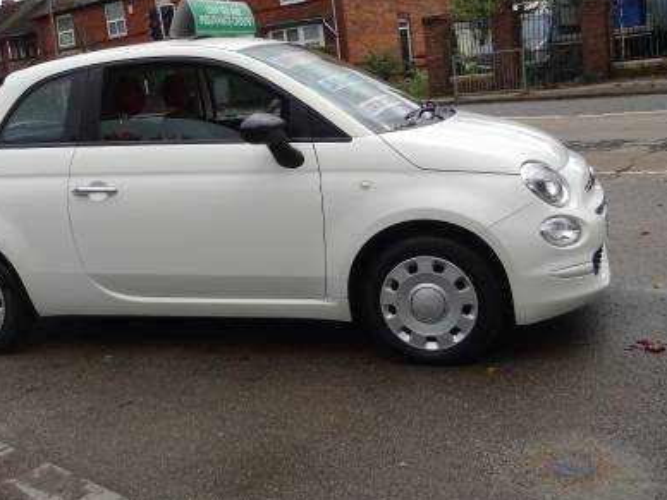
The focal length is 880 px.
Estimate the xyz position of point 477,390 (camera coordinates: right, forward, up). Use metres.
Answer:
(0.63, 4.01, -0.62)

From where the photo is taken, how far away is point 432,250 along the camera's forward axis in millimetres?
4075

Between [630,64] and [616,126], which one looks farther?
[630,64]

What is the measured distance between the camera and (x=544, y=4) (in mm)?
22393

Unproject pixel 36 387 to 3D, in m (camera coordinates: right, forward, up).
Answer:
(-1.56, 4.57, -0.73)

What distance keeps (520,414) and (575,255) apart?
0.81m

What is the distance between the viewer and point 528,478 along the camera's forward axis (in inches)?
129

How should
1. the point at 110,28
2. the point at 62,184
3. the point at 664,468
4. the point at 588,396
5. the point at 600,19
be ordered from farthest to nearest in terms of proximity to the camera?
1. the point at 110,28
2. the point at 600,19
3. the point at 62,184
4. the point at 588,396
5. the point at 664,468

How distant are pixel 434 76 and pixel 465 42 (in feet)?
4.22

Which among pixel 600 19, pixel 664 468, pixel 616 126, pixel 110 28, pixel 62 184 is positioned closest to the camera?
pixel 664 468

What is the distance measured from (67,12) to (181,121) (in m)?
47.6

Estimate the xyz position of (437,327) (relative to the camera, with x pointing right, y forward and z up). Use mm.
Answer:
(483, 4187, -359)

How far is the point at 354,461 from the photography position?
11.5 ft

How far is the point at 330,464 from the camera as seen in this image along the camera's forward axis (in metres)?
3.49

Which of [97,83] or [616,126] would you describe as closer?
[97,83]

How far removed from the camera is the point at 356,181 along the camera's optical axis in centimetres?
413

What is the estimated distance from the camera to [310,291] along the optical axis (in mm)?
4315

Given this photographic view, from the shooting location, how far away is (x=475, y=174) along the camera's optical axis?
4.05 metres

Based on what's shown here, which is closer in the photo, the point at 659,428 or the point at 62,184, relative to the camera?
the point at 659,428

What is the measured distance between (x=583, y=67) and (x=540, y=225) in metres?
19.5

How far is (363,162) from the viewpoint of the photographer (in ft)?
13.6

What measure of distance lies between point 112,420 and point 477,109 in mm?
17226

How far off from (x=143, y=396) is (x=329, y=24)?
34759mm
